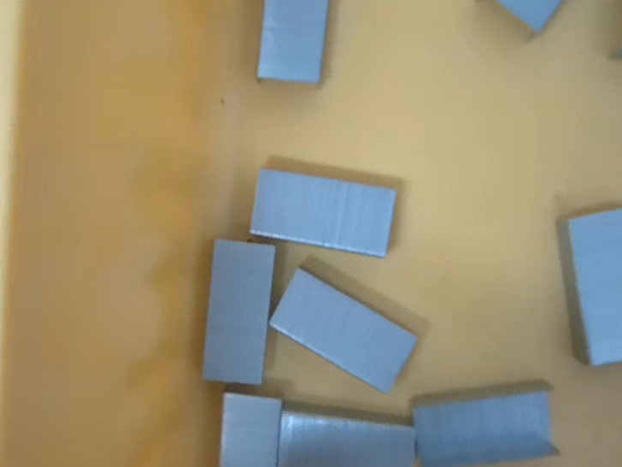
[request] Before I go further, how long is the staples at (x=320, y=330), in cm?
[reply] 2.8
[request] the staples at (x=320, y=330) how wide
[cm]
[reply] 1.3
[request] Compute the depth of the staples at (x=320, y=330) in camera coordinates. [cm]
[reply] 11.9
